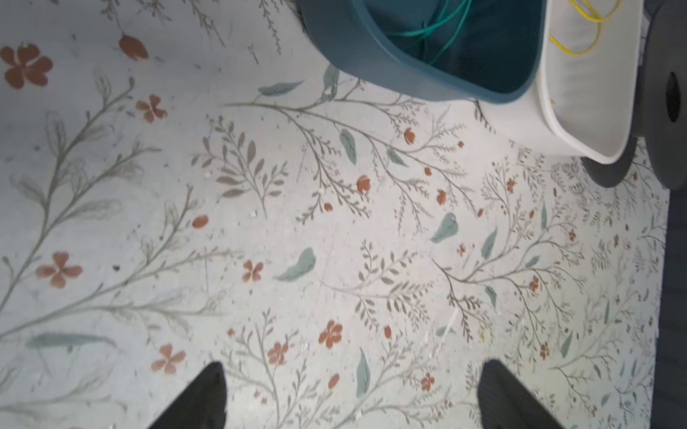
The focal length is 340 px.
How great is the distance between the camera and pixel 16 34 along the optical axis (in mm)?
135

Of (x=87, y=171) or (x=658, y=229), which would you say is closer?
(x=87, y=171)

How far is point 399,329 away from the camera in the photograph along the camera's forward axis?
0.259 metres

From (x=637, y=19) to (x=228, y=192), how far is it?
40.0cm

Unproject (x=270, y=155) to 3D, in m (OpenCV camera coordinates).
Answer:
(-0.042, -0.032, 0.195)

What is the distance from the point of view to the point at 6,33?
0.439ft

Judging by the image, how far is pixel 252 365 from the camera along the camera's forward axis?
0.660 ft

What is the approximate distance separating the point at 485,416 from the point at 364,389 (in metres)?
0.164

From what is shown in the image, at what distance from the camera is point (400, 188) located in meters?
0.249

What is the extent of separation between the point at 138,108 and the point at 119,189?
36mm

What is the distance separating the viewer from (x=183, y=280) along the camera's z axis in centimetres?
17.8

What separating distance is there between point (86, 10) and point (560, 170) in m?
0.422

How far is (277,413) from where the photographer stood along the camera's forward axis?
21.3 centimetres

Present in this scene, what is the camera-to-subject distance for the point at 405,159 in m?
0.249

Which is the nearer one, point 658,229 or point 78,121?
point 78,121

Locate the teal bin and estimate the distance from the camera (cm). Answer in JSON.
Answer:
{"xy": [322, 13], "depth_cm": 16.9}

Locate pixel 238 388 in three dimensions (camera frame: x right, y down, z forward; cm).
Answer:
(-5.8, 8.9, 19.8)

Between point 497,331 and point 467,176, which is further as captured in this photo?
point 497,331
